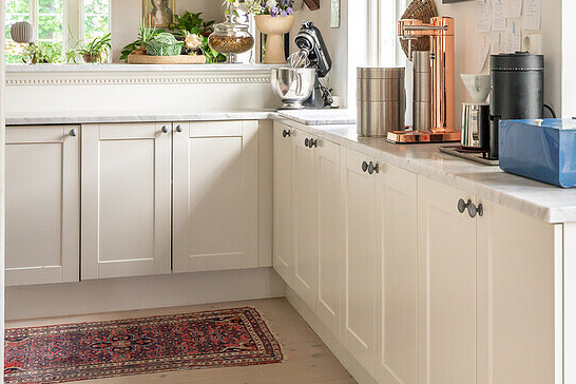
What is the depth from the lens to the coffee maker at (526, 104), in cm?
248.6
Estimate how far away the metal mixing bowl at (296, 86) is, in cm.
454.7
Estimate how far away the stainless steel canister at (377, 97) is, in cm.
333.4
